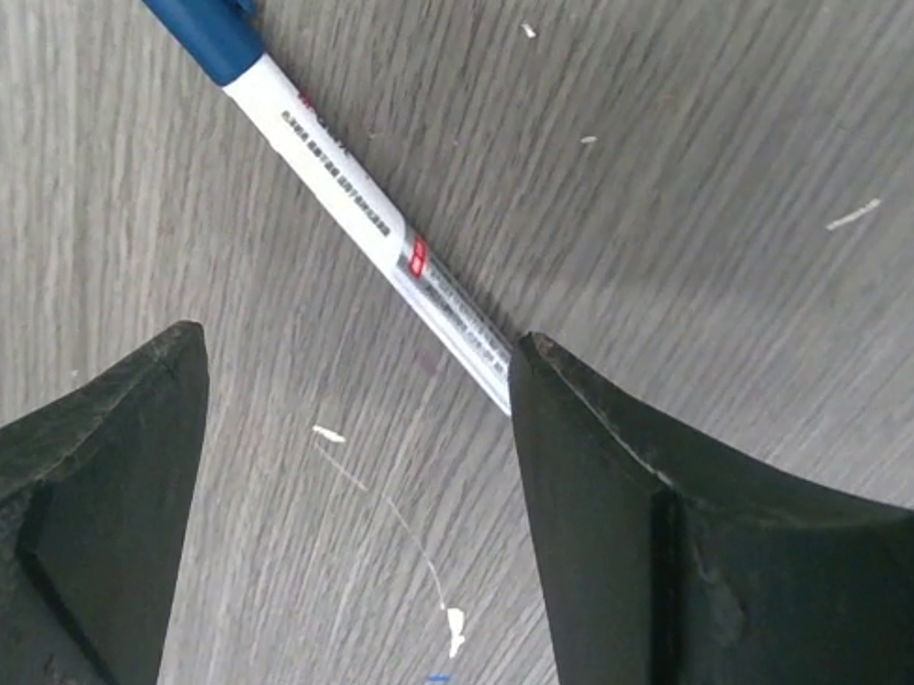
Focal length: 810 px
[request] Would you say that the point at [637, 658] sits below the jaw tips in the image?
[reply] Yes.
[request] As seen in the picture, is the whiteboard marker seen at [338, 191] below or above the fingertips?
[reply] Above.
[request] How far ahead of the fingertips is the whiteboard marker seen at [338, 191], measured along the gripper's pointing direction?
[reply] 0.9 inches.
